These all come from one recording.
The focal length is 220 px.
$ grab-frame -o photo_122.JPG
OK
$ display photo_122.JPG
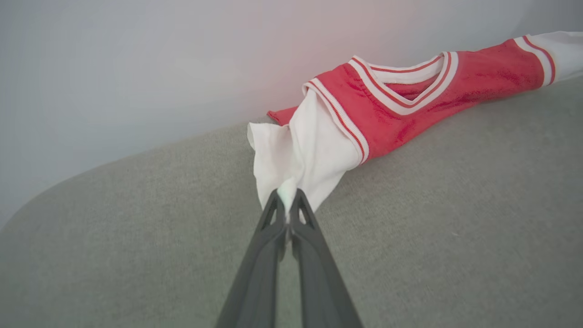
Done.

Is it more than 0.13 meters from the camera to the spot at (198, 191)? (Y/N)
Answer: Y
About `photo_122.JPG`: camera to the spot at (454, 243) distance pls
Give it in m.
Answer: 0.164
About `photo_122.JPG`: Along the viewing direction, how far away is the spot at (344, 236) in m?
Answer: 0.173
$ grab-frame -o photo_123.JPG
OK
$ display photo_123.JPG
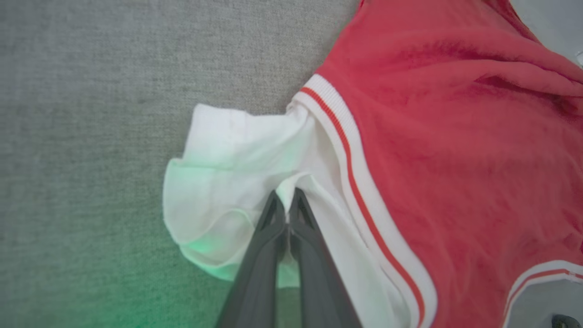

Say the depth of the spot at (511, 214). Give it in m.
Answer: 0.133
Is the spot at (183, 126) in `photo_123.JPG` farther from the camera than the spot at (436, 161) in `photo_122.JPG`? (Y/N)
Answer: N
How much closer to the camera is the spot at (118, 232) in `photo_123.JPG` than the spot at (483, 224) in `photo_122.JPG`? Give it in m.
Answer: 0.093
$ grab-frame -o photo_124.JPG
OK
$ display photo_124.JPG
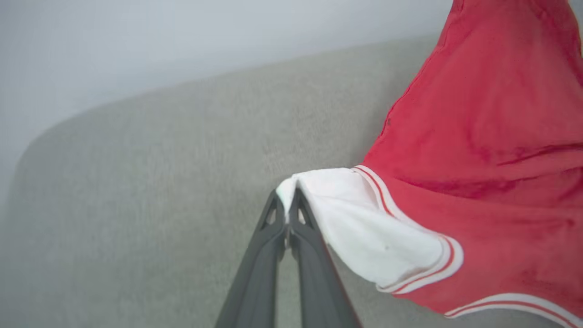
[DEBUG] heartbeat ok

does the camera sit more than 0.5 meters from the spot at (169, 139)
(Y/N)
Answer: N
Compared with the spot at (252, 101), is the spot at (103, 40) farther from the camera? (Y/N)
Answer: Y
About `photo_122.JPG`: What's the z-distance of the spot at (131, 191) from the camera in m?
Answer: 0.215
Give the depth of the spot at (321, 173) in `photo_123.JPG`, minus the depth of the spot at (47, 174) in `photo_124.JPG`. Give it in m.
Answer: -0.157
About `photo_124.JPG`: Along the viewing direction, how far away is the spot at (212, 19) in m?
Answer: 0.378
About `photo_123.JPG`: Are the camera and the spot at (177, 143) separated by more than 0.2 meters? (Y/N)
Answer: N
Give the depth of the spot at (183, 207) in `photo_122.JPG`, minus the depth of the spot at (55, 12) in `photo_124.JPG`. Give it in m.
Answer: -0.085
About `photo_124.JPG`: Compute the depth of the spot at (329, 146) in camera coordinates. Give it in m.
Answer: 0.234
